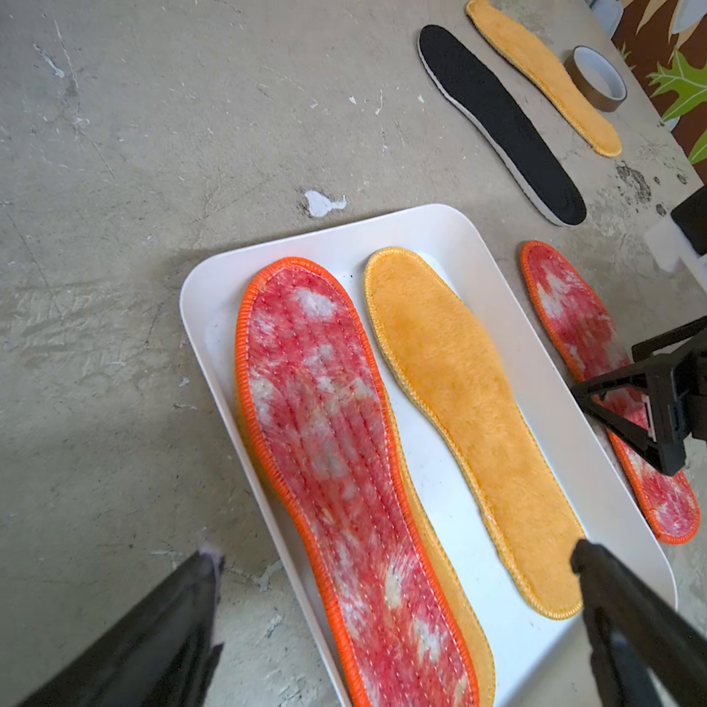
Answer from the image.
### From this camera angle, which side of the boxed red-white insole near (334, 440) should you search to find the boxed orange insole near (468, 416): left or right?
right

### If the boxed orange insole near (468, 416) were nudged slightly to the left from the camera's view, would the boxed orange insole near (468, 416) and the boxed red-white insole near (334, 440) end up further apart or closer together?
closer together

